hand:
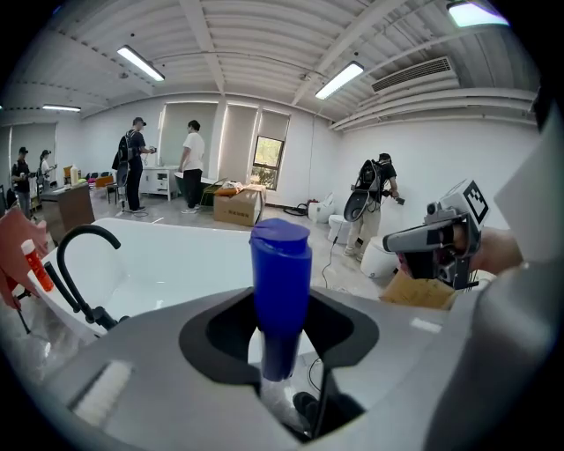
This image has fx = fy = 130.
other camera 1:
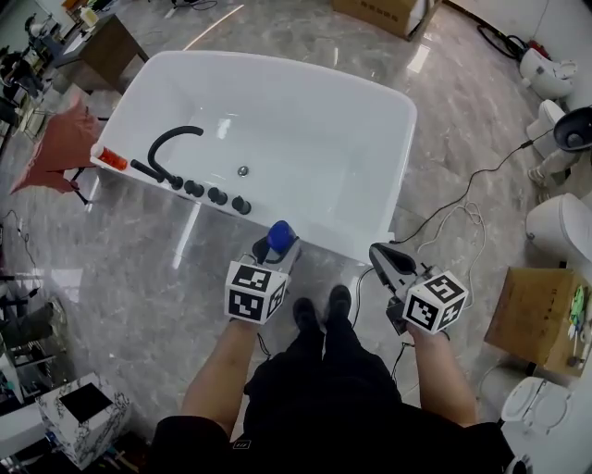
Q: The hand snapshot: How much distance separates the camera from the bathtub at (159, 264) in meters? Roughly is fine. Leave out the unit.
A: 0.7
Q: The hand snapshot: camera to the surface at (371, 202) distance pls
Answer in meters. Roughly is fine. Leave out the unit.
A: 1.6
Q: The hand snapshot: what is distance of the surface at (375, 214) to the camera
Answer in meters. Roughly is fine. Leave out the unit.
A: 1.7
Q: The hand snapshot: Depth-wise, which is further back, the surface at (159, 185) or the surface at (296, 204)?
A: surface at (296, 204)
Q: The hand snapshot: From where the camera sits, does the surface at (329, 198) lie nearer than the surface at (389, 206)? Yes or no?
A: no
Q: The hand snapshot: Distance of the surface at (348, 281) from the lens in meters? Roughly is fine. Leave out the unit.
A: 1.5
